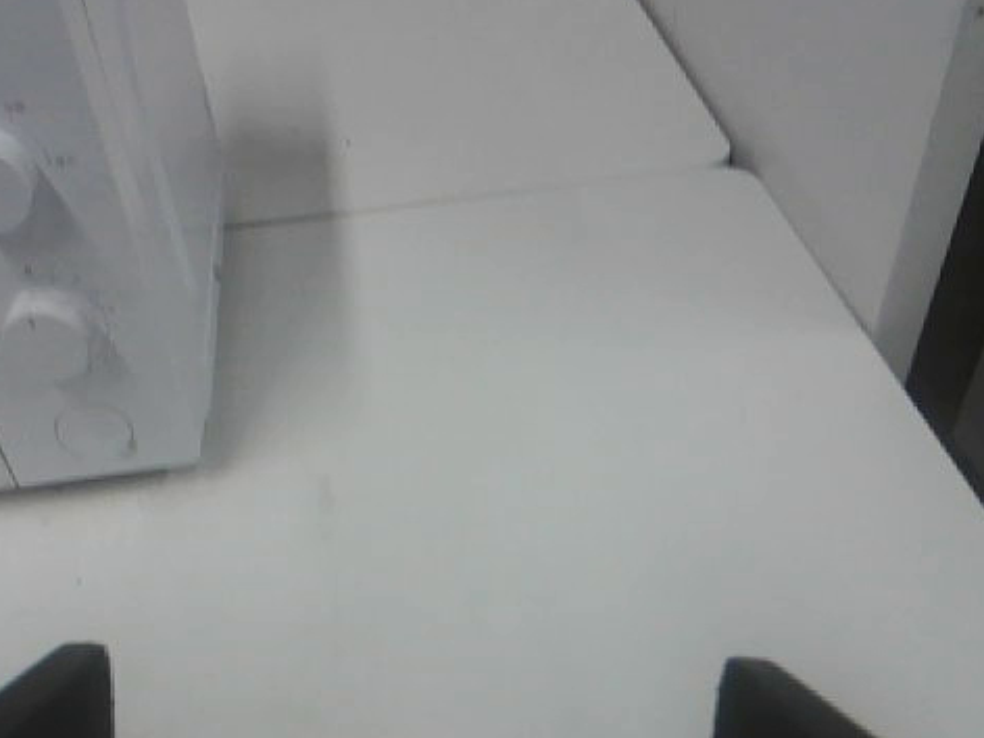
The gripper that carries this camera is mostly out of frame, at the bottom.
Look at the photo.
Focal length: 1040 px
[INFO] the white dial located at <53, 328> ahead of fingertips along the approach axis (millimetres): 321
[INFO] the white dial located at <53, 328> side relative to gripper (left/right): left
